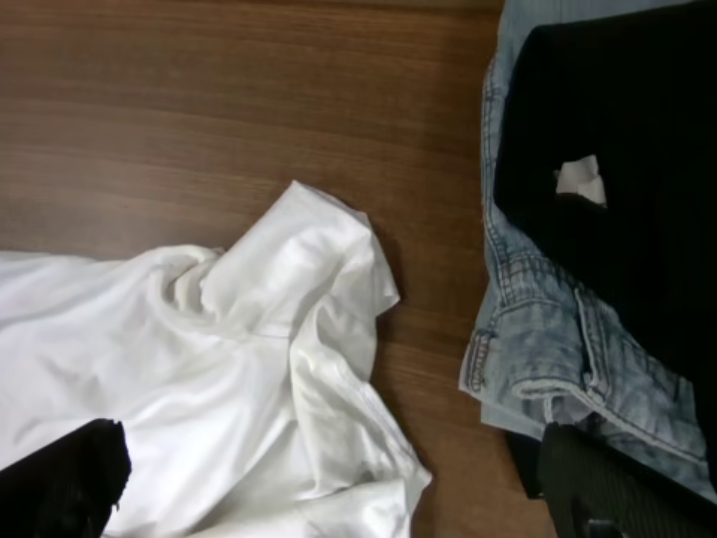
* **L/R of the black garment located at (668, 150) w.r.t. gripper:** right
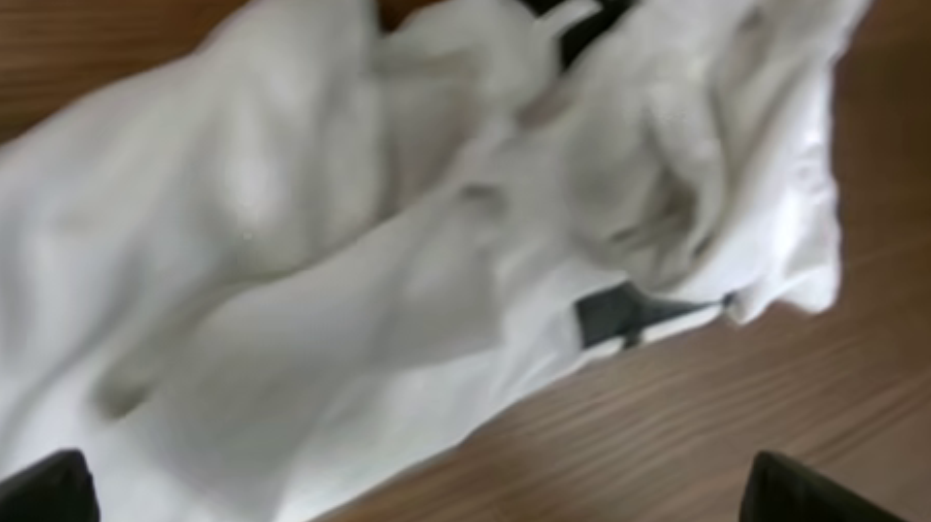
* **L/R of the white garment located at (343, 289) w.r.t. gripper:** left
